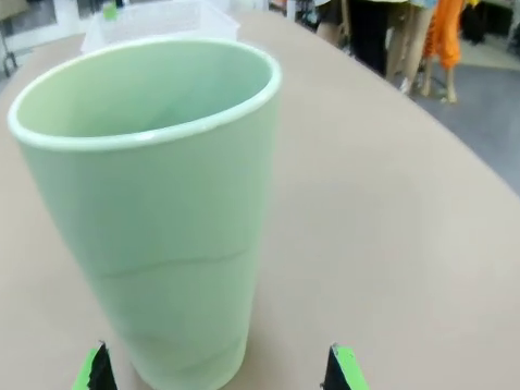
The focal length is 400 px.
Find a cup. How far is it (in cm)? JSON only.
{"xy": [157, 206], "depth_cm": 10.2}
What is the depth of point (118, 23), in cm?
65.8
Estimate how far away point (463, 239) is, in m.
0.275
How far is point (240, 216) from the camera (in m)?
0.121
